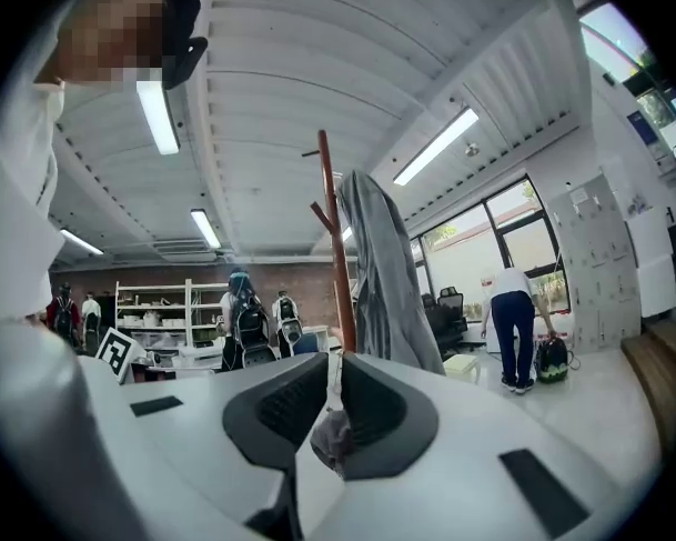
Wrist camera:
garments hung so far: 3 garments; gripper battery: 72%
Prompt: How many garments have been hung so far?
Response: 3 garments

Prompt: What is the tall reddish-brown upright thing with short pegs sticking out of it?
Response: It looks like a coat rack.

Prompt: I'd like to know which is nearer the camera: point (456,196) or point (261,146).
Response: point (261,146)

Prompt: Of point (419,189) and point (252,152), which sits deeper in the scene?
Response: point (419,189)

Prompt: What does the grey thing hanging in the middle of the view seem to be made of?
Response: Fabric

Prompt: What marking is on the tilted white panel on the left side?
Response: It has a black and white square marker pattern, like a fiducial tag.

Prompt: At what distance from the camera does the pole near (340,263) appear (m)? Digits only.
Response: 0.40

